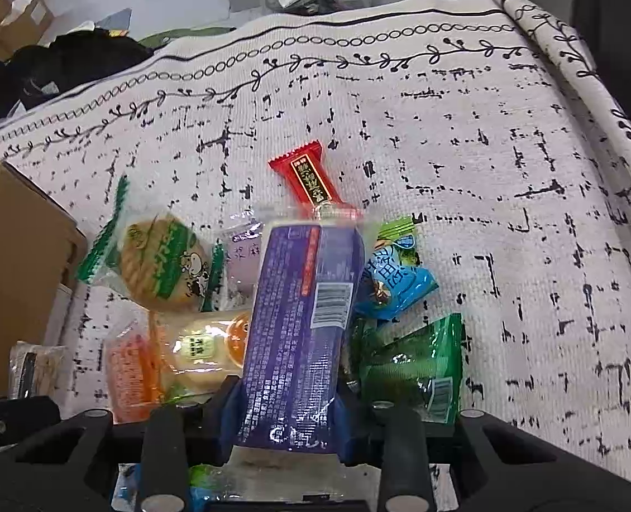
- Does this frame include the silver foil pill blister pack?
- No
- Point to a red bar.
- column 310, row 183
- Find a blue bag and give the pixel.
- column 395, row 281
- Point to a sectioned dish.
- Not visible
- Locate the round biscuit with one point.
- column 159, row 266
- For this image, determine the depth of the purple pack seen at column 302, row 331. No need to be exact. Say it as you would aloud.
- Fourteen centimetres
